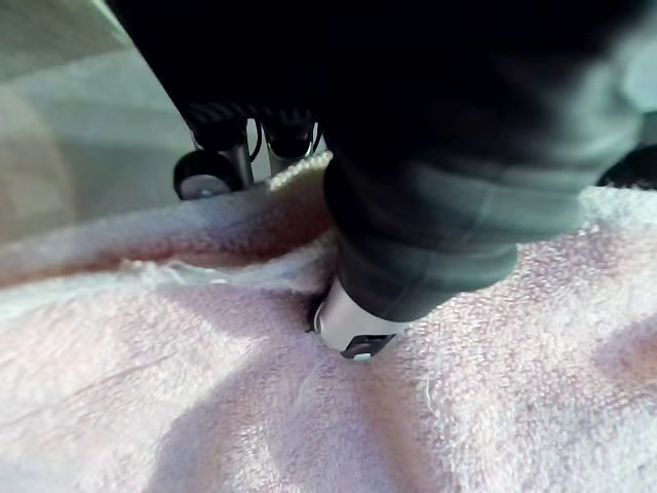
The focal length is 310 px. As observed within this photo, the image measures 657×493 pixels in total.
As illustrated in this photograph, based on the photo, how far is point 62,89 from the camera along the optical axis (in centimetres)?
15.9

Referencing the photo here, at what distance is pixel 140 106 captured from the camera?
163 mm

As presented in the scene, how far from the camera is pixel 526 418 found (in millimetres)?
89

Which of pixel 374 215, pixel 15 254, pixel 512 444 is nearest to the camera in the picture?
pixel 374 215

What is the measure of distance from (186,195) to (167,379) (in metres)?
0.068

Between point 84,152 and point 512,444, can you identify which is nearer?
point 512,444

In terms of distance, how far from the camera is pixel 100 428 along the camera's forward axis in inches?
4.22

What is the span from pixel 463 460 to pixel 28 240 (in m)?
0.184

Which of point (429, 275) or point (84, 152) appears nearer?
point (429, 275)

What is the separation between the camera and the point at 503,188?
5.0 cm

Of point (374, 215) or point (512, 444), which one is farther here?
point (512, 444)

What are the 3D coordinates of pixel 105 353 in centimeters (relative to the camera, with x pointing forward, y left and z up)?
(10.6, 7.9, -3.3)

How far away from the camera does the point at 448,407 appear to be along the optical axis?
9.3 cm

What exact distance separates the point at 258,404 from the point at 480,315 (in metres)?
0.081

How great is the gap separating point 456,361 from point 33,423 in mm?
147

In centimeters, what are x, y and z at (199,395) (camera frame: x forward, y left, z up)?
(10.7, 4.7, -4.8)

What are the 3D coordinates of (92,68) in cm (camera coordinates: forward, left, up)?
(16.0, 12.7, 9.9)

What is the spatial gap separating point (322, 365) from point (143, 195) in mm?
113

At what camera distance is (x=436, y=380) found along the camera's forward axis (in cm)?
9.6

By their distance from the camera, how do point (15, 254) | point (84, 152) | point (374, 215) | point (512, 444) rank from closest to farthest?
point (374, 215)
point (512, 444)
point (15, 254)
point (84, 152)

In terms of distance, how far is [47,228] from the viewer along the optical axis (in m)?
0.135

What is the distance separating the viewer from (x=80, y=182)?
5.85 inches

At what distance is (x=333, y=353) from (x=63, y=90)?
19.2 cm
